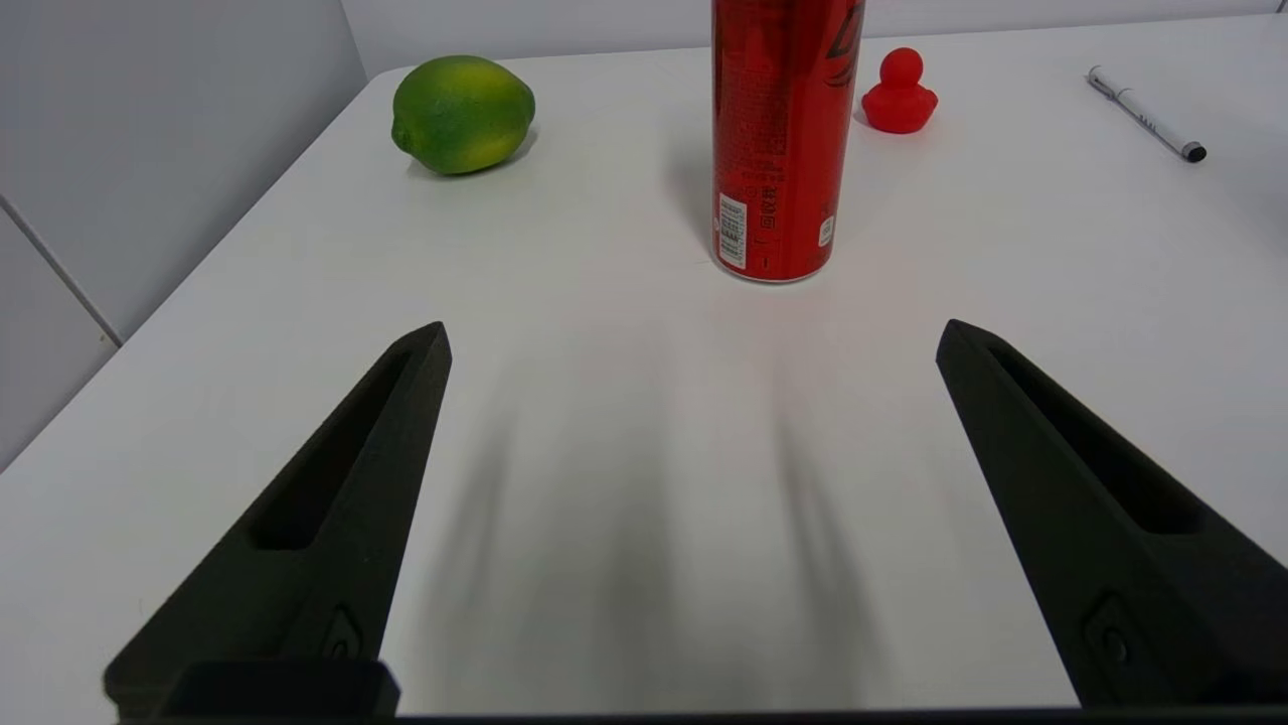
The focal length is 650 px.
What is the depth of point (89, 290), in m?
0.292
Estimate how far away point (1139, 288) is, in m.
0.287
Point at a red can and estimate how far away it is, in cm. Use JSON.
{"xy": [785, 41], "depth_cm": 23.0}
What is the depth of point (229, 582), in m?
0.067
